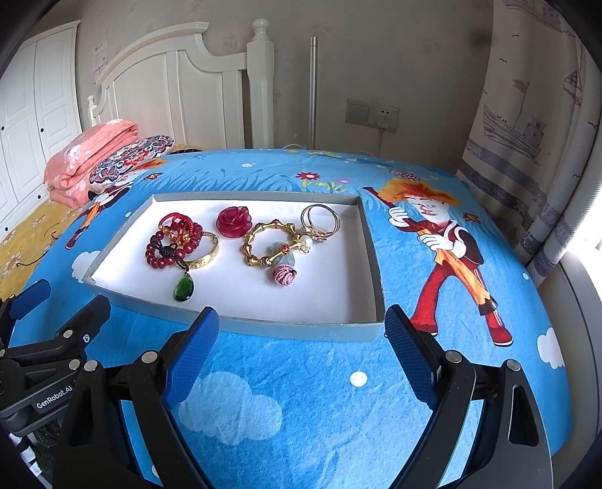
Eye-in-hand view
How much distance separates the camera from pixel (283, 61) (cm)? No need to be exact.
62 cm, roughly.
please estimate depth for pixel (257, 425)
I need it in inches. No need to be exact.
5 in or so.
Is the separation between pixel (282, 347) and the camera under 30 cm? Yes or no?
yes
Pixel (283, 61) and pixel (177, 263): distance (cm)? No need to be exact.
Somewhere around 79 cm.
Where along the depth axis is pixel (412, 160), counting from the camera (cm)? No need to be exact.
Its depth is about 71 cm.
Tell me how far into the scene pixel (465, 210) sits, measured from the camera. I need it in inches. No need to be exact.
That's 13 in.
